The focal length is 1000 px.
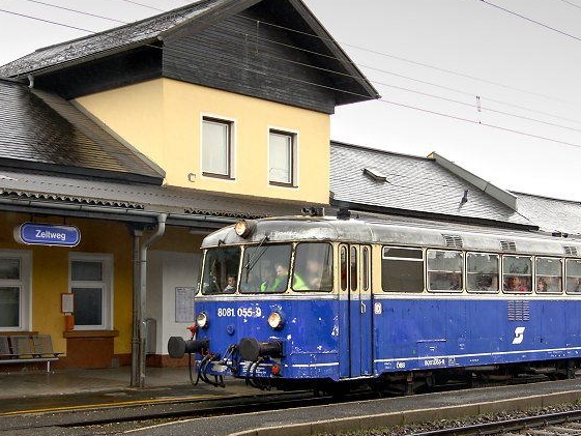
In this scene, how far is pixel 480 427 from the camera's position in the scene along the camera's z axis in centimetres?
1234

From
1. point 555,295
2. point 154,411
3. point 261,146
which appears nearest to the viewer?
point 154,411

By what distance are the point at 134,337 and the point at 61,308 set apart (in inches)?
131

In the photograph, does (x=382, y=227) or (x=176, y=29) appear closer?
(x=382, y=227)

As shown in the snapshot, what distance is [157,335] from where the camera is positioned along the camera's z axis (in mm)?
20925

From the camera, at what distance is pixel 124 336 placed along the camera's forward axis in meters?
21.1

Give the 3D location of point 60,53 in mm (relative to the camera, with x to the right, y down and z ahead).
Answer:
(-5536, -3966, 24178)

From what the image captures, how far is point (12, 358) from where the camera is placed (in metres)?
18.7

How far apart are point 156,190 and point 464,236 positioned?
6.53 metres

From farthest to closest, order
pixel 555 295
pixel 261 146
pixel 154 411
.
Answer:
pixel 261 146 > pixel 555 295 > pixel 154 411

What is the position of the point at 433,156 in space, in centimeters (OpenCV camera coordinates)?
(476, -203, 3331)

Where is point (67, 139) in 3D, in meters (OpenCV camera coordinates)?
(-4.44, -1.57, 20.02)

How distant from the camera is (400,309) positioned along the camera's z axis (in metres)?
15.0

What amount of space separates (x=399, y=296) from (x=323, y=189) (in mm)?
8758

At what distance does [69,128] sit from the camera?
68.1ft

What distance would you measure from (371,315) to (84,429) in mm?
4552

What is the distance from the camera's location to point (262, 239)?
1466cm

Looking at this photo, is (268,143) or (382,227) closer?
(382,227)

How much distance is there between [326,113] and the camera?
77.6ft

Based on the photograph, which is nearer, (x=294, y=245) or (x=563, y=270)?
(x=294, y=245)

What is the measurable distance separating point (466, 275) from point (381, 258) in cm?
223

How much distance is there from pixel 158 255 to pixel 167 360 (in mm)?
2266

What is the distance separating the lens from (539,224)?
3186 centimetres
